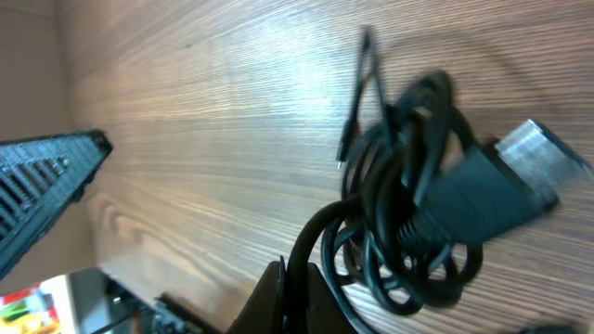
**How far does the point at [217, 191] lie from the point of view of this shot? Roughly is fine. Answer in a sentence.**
Measured from the camera, the point at [217, 191] is 44 centimeters away.

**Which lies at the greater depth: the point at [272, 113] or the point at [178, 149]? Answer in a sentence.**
In this photo, of the point at [272, 113] and the point at [178, 149], the more distant one is the point at [178, 149].

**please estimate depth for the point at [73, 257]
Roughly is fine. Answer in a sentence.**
Looking through the camera, the point at [73, 257] is about 83 centimeters away.

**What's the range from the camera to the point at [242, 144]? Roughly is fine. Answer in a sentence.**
Looking through the camera, the point at [242, 144] is about 39 centimeters away.

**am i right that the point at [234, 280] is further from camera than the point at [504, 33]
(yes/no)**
Yes.

